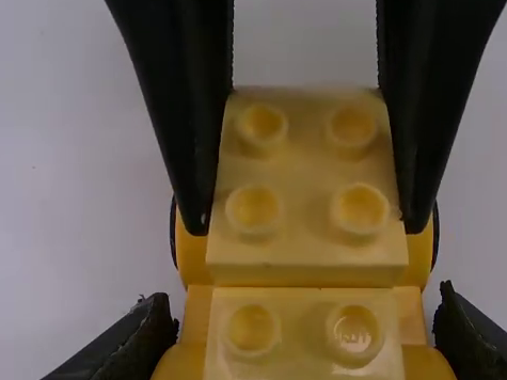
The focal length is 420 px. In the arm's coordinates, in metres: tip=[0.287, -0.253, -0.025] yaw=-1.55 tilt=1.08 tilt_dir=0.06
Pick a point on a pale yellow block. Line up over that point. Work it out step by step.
Pale yellow block: pixel (306, 179)
Where the gripper would land: (298, 318)
Offset right in the picture ≈ 0.004 m
Offset up in the picture ≈ 0.014 m
Picture right, in the arm's axes = (cos(yaw), sin(yaw)) = (cos(-1.55), sin(-1.55)) = (0.021, -1.000)
Picture up, in the arm's axes = (-sin(yaw), cos(yaw)) = (1.000, 0.021)
Move = offset right × picture right + offset up × picture up = 0.004 × (0.021, -1.000) + 0.014 × (1.000, 0.021) = (0.014, -0.004) m
New position = tip + move = (0.287, -0.253) + (0.014, -0.004) = (0.301, -0.257) m
Distance to move = √(0.014² + (-0.004)²) = 0.015 m
Lined up already (within 0.02 m)? 0.015 < 0.02, so yes
